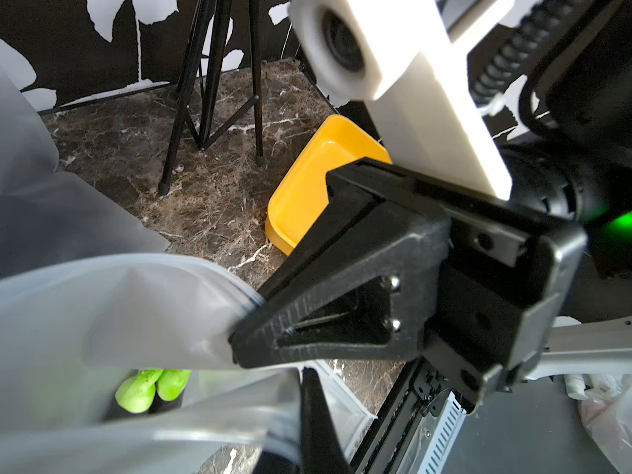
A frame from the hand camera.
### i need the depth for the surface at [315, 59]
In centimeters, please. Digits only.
7.1

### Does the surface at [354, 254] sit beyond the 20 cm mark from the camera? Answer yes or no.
no

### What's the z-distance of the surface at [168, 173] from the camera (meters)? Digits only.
0.409

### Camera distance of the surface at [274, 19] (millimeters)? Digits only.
620

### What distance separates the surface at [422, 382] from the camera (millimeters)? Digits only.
528

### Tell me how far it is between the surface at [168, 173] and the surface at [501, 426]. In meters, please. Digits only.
0.793

